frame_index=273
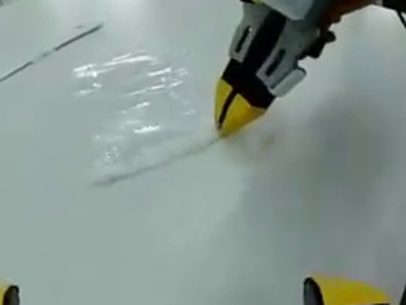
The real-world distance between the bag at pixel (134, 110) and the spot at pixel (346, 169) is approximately 23.5 cm.
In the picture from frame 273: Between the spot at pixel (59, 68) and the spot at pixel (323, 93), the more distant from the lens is the spot at pixel (59, 68).
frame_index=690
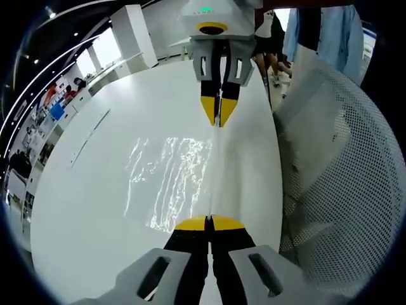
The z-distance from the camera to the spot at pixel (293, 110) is 21.1 cm.
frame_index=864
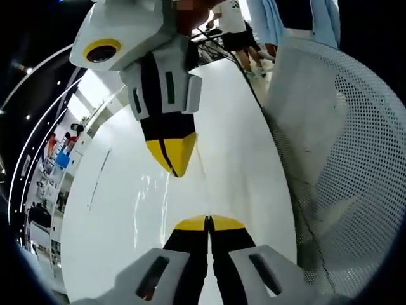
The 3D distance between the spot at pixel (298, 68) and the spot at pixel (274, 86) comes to 8.1 cm.
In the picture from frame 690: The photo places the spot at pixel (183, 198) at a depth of 18.7 cm.
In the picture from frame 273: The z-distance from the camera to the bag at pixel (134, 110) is 36.2 cm.
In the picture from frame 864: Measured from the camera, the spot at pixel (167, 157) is 14.2 cm away.
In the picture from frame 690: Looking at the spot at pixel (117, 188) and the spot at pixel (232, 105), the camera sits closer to the spot at pixel (232, 105).
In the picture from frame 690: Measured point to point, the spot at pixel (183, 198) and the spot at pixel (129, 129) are 24.8 cm apart.
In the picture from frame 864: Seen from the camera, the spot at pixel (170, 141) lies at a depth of 12.5 cm.
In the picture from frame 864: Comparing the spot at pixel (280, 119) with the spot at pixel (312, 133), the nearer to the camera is the spot at pixel (312, 133).
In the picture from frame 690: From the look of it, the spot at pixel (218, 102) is 18.7 cm from the camera.
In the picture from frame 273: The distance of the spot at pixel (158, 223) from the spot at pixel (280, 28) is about 19.7 cm.
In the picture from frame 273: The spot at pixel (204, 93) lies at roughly 38.1 cm from the camera.
